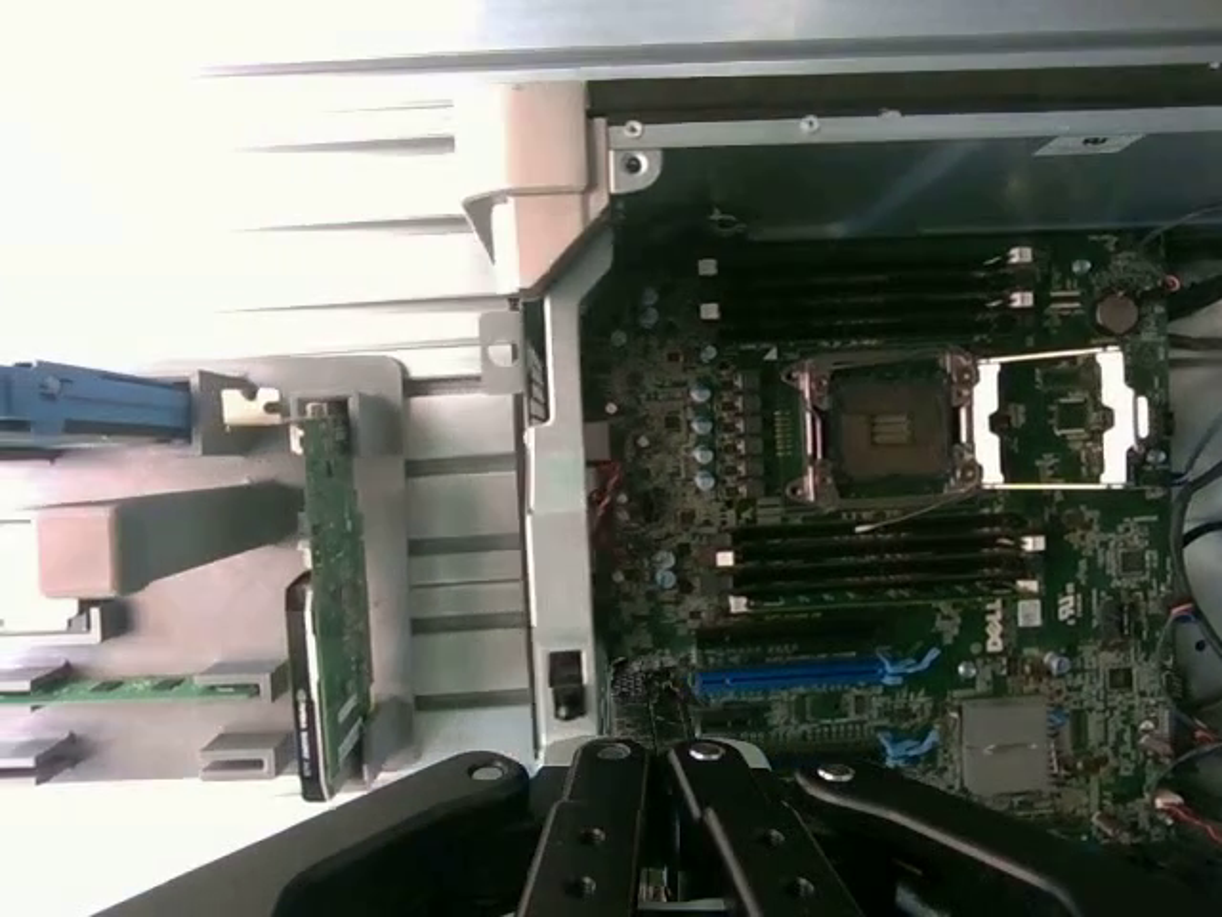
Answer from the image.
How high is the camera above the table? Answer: roughly 0.377 meters
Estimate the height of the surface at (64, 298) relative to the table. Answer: roughly 0.000 meters
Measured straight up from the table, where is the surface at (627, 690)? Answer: roughly 0.017 meters
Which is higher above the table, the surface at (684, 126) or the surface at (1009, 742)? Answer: the surface at (684, 126)
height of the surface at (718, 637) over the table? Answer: roughly 0.019 meters
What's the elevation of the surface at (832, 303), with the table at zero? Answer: roughly 0.018 meters
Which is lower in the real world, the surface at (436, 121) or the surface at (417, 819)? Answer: the surface at (436, 121)
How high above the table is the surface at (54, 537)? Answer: roughly 0.146 meters
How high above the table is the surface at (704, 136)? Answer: roughly 0.166 meters
